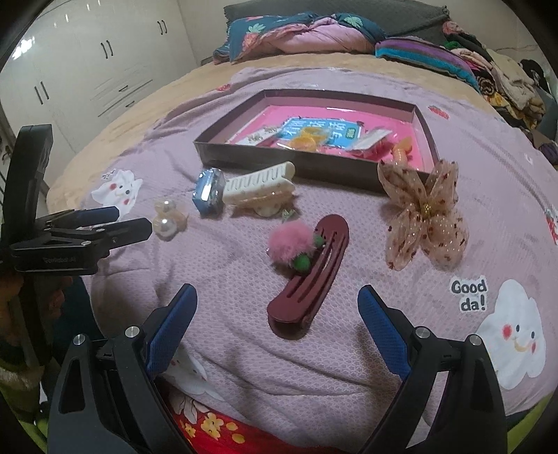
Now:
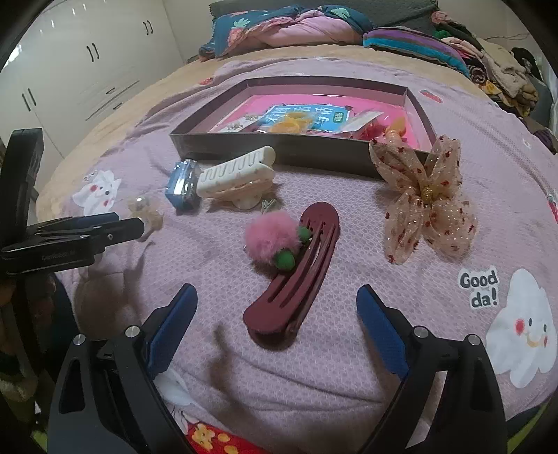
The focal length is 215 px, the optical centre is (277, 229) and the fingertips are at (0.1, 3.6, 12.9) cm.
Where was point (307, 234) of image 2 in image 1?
[321, 241]
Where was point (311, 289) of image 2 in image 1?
[323, 288]
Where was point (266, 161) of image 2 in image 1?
[287, 176]
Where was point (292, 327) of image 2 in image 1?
[307, 319]
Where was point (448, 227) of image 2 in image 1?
[442, 240]
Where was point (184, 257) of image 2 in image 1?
[210, 257]
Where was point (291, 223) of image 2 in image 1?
[308, 232]
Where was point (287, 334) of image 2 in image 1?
[303, 325]
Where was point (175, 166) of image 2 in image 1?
[201, 173]
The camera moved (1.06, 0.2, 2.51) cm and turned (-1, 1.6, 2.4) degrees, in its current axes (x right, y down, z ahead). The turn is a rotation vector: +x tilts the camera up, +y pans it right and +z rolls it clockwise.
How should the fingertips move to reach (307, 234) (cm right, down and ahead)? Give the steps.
Same point in image 1: (321, 241)
Lens distortion: small
Corrected for the turn = (321, 241) rotated by (1, -1.6, -2.4) degrees = (315, 235)
Disparity in x = 315 - 307 = 8 px, too small to triangulate
Depth: about 14.7 cm
Right of the camera = (x - centre x) * depth / focal length = (307 - 277) * 14.7 / 215 = 2.1 cm
Down from the camera = (y - centre y) * depth / focal length = (234 - 229) * 14.7 / 215 = 0.3 cm
Offset = (right, down, depth) - fingertips = (2.1, 0.3, 14.7) - (0.1, 3.6, 12.9) = (2.0, -3.3, 1.8) cm
Between the fingers? no
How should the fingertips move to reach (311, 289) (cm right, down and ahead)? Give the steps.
Same point in image 1: (323, 288)
Lens distortion: small
Corrected for the turn = (323, 288) rotated by (1, -1.6, -2.4) degrees = (319, 282)
Disparity in x = 319 - 311 = 8 px, too small to triangulate
Depth: about 13.4 cm
Right of the camera: about 2.3 cm
Down from the camera: about 3.9 cm
Offset = (right, down, depth) - fingertips = (2.3, 3.9, 13.4) - (0.1, 3.6, 12.9) = (2.2, 0.3, 0.5) cm
Between the fingers? maybe
